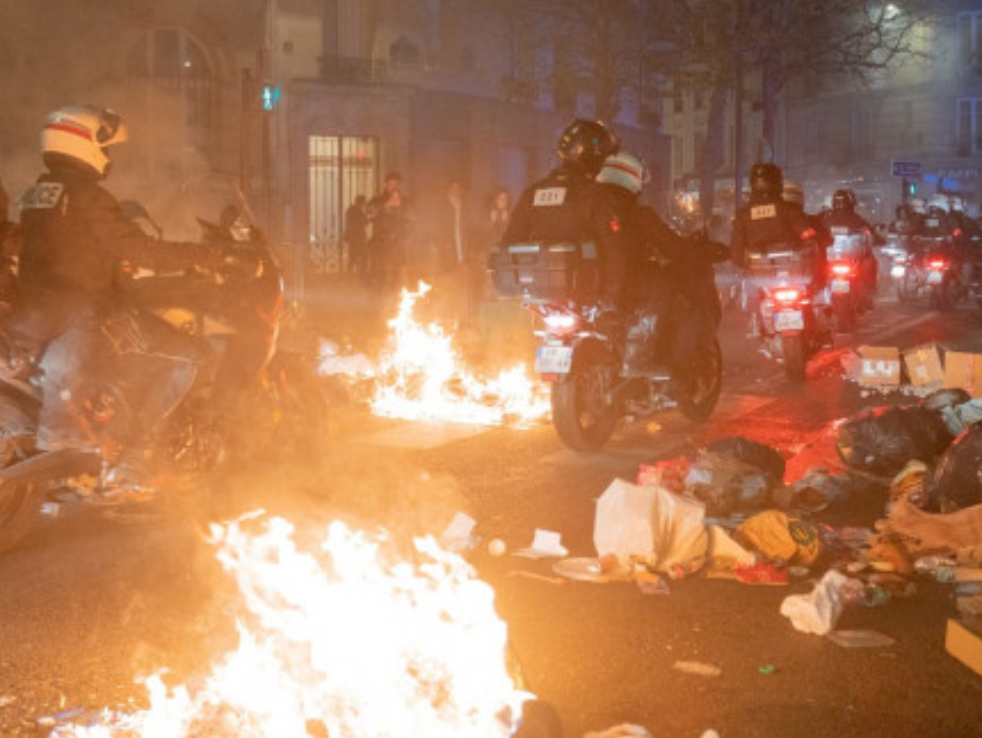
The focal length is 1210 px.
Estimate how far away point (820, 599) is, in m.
4.332
